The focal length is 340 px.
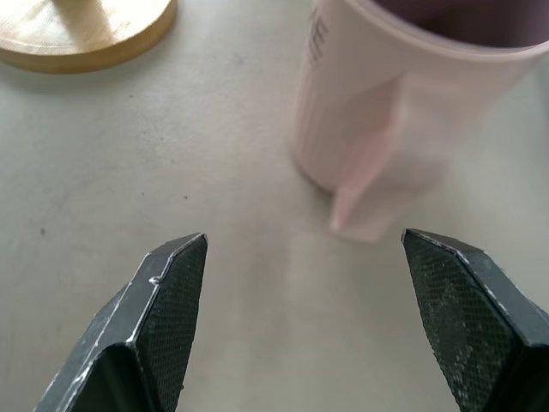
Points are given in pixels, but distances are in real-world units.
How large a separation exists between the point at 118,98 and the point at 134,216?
0.230 ft

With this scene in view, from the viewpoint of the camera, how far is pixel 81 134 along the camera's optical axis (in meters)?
0.168

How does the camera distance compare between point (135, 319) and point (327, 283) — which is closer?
point (135, 319)

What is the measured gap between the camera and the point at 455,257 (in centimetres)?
7.5

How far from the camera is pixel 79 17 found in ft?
0.618

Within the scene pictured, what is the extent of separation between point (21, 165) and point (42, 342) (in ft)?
0.273

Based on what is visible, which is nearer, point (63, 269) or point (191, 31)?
point (63, 269)

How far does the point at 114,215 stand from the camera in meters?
0.152

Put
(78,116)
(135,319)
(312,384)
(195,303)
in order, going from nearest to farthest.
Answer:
(135,319), (195,303), (312,384), (78,116)

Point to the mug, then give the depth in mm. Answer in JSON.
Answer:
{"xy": [378, 93], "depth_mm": 102}

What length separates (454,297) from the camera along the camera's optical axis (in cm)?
7.4

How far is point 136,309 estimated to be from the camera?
62mm

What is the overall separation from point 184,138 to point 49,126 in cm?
6.8

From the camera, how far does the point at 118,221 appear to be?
0.151 metres

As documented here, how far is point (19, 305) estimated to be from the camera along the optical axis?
5.27 inches

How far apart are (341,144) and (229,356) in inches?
3.64

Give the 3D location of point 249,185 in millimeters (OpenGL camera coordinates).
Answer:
(-10, 10, -166)

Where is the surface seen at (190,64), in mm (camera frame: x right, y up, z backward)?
(-46, 81, -193)
